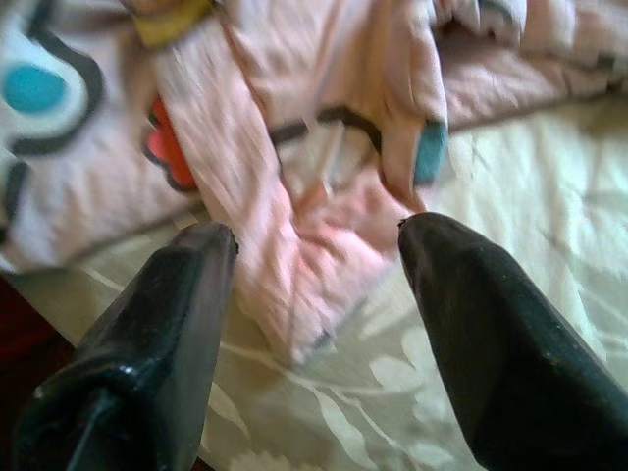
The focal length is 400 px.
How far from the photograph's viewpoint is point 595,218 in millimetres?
229

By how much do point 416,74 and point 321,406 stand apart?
0.17 meters

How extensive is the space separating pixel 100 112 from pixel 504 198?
233 millimetres

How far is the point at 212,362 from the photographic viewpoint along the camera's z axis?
0.259 feet

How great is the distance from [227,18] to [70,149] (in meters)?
0.11

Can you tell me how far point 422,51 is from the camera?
0.637ft

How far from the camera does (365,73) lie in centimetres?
21.2

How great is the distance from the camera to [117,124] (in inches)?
8.34

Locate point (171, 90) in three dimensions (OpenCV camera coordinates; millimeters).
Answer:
(-74, -76, 211)

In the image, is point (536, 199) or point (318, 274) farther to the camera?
point (536, 199)

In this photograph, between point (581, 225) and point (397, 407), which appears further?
point (581, 225)

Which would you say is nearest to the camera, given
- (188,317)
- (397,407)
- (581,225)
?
(188,317)

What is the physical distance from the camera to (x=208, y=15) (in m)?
0.21

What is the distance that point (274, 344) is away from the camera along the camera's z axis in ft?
0.65

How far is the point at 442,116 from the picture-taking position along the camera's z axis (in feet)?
0.66

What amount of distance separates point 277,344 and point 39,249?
0.14m

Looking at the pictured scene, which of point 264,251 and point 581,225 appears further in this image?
point 581,225

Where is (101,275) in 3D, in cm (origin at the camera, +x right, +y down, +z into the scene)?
(-11.7, 2.5, 22.3)

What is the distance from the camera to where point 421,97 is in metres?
0.20

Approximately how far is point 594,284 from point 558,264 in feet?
0.07

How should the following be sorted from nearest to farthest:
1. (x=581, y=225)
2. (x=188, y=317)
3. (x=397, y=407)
(x=188, y=317) → (x=397, y=407) → (x=581, y=225)

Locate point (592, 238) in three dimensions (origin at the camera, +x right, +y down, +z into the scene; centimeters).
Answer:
(16.4, 0.4, 22.4)

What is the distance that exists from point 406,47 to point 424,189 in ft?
0.24
